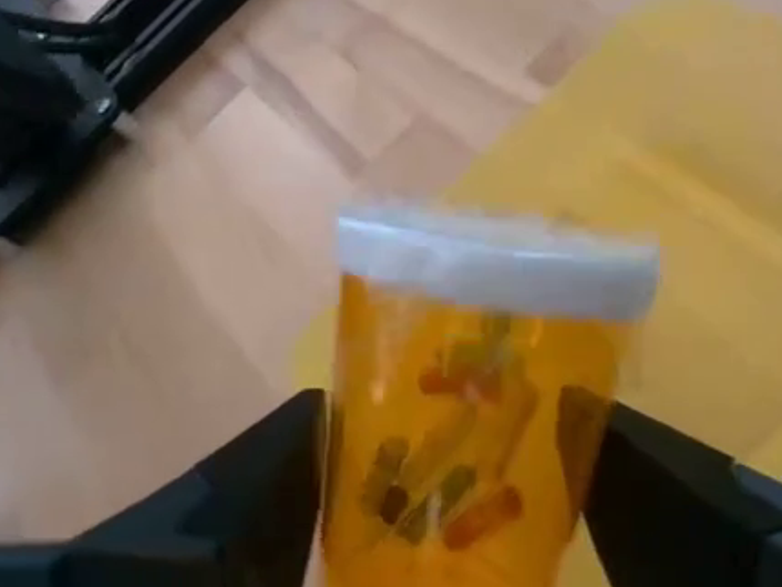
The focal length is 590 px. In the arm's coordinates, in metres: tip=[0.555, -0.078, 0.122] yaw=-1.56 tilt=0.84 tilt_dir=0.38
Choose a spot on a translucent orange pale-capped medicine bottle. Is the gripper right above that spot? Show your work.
Translucent orange pale-capped medicine bottle: at (474, 412)
Going straight down, the gripper lands at: (454, 412)
Error right in the image ≈ 0.010 m
Error up in the image ≈ -0.006 m
Image right, in the arm's axes = (cos(yaw), sin(yaw)) = (cos(-1.56), sin(-1.56)) = (0.011, -1.000)
Image up, in the arm's axes = (-sin(yaw), cos(yaw)) = (1.000, 0.011)
Move = error right * image right + error up * image up = 0.010 * (0.011, -1.000) + (-0.006) * (1.000, 0.011) = (-0.006, -0.010) m
Goal = tip + move = (0.555, -0.078) + (-0.006, -0.010) = (0.549, -0.088) m
Length of the move = sqrt((-0.006)^2 + (-0.010)^2) = 0.012 m
Lined up (within 0.02 m)? 0.012 < 0.02, so yes
